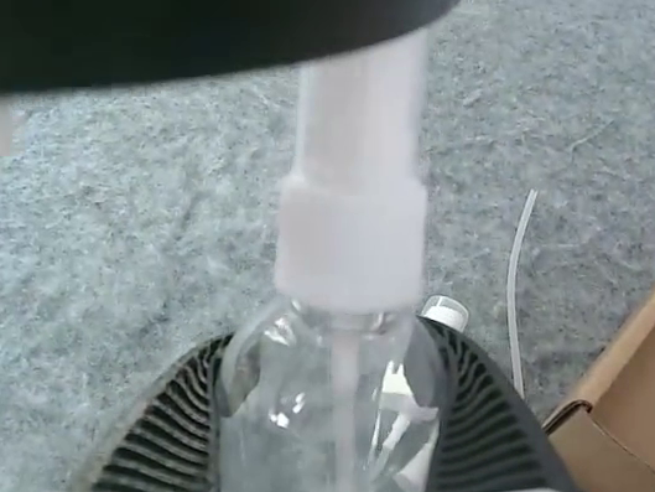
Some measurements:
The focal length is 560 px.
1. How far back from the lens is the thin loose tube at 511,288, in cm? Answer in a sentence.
In this image, the depth of the thin loose tube at 511,288 is roughly 25.0 cm.
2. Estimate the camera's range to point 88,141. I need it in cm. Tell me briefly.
Point 88,141 lies at roughly 28.9 cm from the camera.
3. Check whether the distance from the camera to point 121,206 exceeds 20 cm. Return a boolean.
True
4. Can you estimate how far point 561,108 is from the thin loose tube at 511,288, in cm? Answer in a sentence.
The direct distance between the thin loose tube at 511,288 and point 561,108 works out to 12.8 cm.
